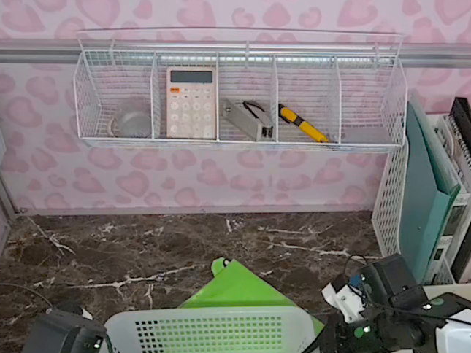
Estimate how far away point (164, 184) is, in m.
1.215
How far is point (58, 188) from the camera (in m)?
1.227
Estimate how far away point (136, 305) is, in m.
1.076
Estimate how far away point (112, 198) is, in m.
1.252
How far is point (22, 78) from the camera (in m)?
1.030
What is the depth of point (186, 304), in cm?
106.0
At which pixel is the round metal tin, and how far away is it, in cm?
(127, 123), 95.3 cm
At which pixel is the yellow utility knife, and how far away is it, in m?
(285, 112), 1.007 m
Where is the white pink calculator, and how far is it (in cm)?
(191, 97), 96.6 cm
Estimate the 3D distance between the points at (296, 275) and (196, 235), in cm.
23.7
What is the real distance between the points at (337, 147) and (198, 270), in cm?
37.6
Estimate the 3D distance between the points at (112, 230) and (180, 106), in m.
0.365
